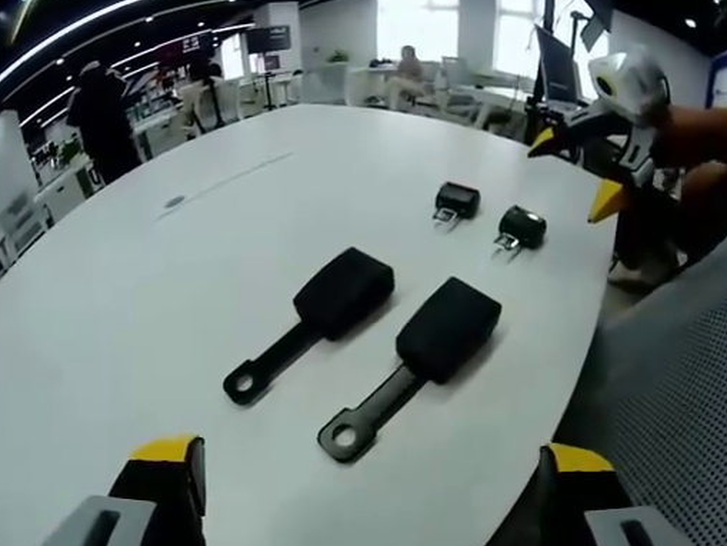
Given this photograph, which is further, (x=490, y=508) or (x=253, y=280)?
(x=253, y=280)

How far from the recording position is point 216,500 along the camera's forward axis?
0.440 ft

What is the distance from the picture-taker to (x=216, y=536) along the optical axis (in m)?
0.116

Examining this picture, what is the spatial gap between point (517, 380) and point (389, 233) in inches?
7.87

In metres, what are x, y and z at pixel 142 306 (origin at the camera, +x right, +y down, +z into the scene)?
(-0.235, 0.030, 0.258)

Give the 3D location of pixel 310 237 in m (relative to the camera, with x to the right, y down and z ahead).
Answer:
(-0.057, -0.038, 0.325)

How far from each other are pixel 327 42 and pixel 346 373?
445.7cm

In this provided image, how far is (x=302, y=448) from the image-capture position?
0.544 ft

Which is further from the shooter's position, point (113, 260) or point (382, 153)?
point (382, 153)

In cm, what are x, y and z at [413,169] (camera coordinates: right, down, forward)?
(7.8, -16.5, 45.6)

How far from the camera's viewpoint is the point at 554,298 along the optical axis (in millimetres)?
253

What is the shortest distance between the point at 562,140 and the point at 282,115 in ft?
2.616

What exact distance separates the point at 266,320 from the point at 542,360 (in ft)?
0.753

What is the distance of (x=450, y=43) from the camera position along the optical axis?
2928mm

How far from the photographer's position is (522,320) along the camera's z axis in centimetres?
23.5

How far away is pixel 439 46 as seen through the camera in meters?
3.024

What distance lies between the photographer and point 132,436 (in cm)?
15.8

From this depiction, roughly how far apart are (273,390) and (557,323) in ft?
0.804

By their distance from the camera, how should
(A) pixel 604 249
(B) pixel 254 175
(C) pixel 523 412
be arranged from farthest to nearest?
(B) pixel 254 175 → (A) pixel 604 249 → (C) pixel 523 412

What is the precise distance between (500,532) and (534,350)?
14.4cm

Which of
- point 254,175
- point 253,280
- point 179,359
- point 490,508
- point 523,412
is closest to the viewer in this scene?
point 490,508

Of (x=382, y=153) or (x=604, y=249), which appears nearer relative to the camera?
(x=604, y=249)

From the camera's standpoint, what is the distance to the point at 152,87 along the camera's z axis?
257.4 cm
